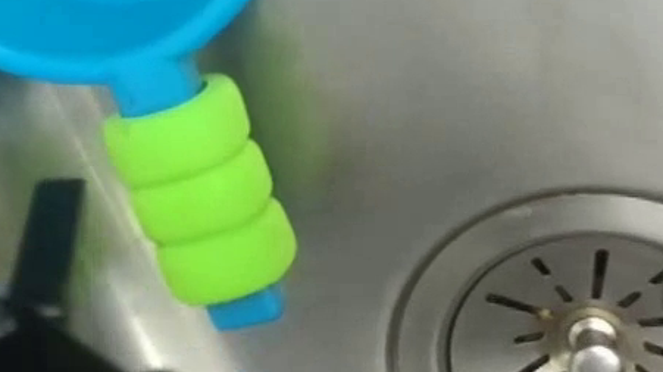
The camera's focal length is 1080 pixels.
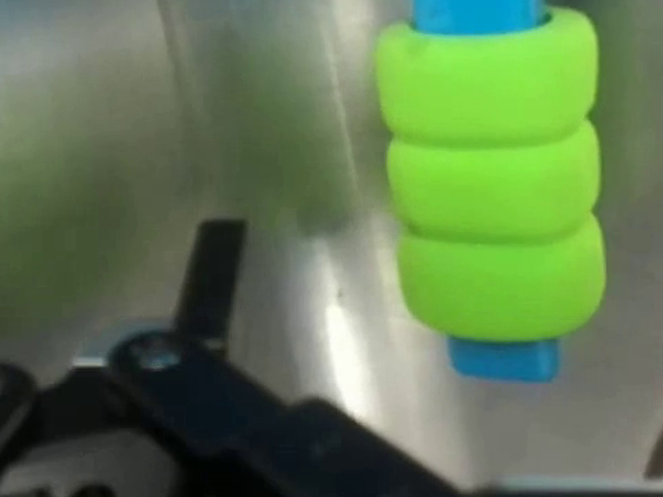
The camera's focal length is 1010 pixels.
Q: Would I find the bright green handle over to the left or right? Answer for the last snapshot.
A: right
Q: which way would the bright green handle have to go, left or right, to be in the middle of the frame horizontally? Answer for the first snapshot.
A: right
